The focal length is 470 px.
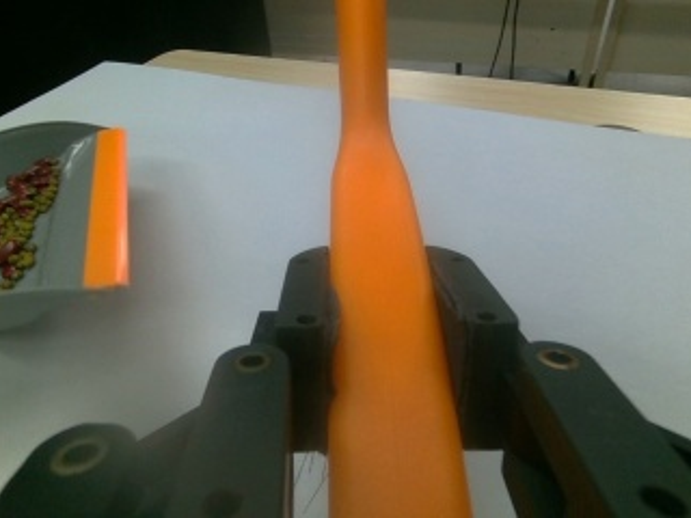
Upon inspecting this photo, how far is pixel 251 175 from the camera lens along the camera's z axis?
32.9 cm

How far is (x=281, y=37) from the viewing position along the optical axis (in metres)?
1.585

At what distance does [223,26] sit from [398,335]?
1301 millimetres

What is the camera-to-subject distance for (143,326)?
237 millimetres

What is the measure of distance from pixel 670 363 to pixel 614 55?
1.312 metres

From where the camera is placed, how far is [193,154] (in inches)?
14.31

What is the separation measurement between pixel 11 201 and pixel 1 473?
209 mm

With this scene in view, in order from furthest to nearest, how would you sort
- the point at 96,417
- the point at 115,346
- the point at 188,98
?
the point at 188,98, the point at 115,346, the point at 96,417

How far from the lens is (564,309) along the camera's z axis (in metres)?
0.216

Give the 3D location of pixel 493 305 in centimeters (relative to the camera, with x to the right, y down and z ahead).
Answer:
(2.5, 0.8, 8.1)

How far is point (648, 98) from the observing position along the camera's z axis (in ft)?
1.255

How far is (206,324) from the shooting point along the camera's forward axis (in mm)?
233

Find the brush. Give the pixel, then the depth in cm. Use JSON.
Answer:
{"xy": [385, 324], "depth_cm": 8.8}

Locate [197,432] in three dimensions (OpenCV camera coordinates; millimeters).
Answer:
(-18, 21, 57)

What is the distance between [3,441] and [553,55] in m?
1.455

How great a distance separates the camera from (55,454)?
5.6 cm

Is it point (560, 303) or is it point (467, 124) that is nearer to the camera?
point (560, 303)

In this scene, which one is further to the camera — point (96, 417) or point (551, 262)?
point (551, 262)
